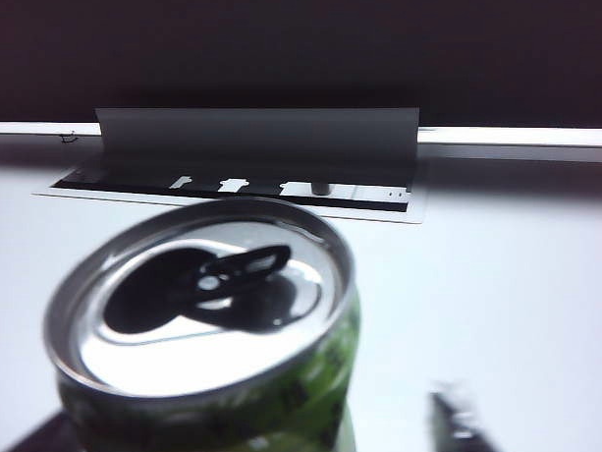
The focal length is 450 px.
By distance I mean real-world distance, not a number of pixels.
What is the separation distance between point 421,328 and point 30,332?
242 millimetres

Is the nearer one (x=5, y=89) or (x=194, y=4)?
(x=194, y=4)

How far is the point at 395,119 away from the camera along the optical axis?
0.411 meters

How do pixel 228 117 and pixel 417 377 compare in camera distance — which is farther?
pixel 228 117

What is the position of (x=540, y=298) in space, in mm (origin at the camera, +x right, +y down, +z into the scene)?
(140, 42, 262)

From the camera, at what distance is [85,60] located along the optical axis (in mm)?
522

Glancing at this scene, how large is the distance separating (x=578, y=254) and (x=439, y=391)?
0.489 feet

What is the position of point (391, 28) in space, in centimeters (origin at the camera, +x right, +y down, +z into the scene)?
(8.0, -17.6, 39.7)

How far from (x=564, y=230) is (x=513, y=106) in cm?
14.1

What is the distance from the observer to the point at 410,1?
1.249 ft

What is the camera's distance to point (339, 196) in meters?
0.389

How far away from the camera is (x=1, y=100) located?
1.970 feet

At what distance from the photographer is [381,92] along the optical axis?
0.431 meters

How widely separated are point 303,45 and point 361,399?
0.335 metres

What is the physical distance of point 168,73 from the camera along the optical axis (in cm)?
49.6

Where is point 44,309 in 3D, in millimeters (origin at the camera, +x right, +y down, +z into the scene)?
(-173, 56, 304)

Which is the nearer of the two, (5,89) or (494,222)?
(494,222)

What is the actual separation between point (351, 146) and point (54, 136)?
43.5 centimetres

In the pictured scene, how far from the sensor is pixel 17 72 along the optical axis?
56.4 centimetres

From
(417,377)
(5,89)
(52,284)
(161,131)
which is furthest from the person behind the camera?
(5,89)

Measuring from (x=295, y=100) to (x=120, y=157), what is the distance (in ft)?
0.721

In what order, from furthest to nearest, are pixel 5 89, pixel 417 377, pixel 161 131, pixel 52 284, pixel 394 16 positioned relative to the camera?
pixel 5 89 → pixel 161 131 → pixel 394 16 → pixel 52 284 → pixel 417 377

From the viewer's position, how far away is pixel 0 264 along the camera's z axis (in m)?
0.358
